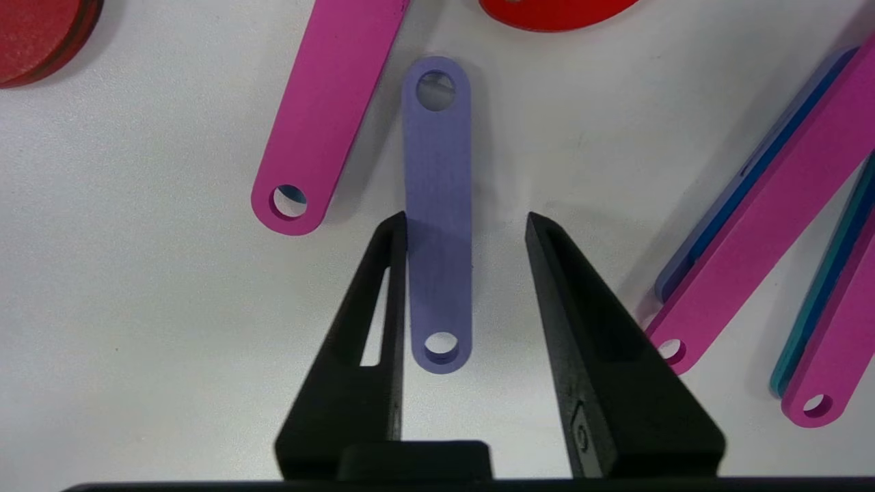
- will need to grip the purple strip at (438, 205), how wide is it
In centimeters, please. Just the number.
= 1.8
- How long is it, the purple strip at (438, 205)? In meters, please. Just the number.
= 0.087
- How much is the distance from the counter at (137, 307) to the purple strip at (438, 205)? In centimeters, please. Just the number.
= 9.8
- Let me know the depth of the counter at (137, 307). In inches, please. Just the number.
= 5.3
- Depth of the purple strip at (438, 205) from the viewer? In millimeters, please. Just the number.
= 119
